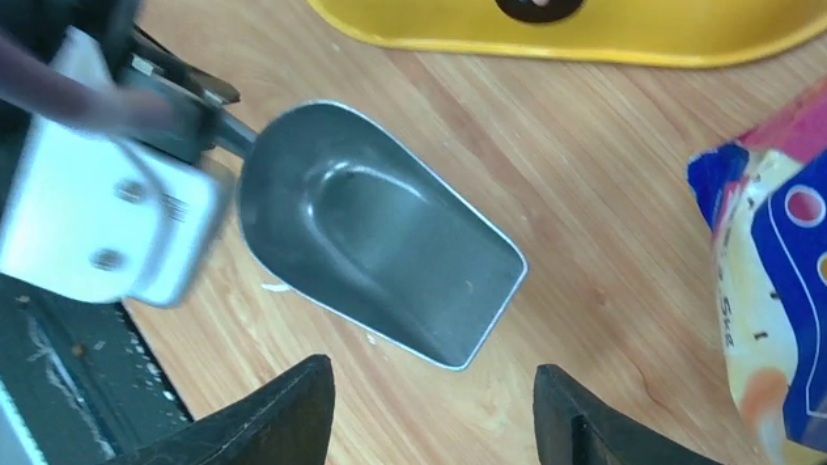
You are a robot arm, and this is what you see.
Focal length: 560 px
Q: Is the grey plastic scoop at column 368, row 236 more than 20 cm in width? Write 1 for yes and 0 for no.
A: 0
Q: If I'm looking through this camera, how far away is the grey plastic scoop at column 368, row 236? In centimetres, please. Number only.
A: 28.3
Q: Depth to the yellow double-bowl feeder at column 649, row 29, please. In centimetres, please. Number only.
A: 29.9
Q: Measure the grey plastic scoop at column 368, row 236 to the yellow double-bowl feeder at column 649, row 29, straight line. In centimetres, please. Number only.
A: 18.7
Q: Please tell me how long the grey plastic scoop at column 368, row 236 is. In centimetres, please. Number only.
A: 16.0
